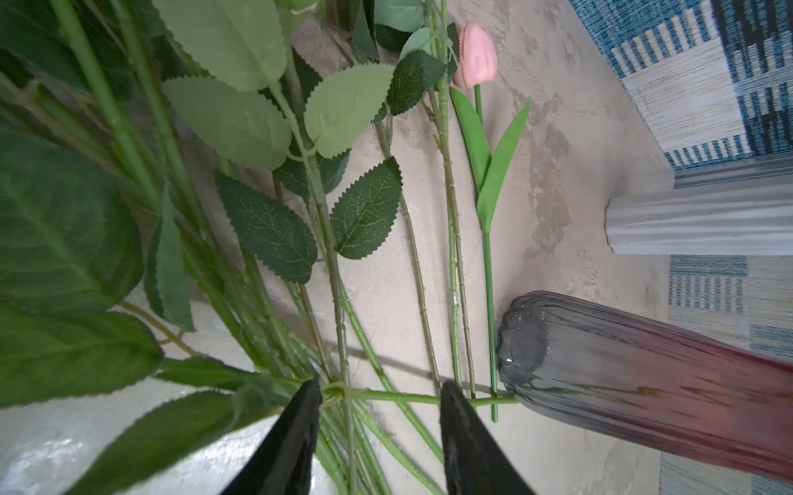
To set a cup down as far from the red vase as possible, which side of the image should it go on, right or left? Left
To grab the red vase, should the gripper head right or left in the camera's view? Right
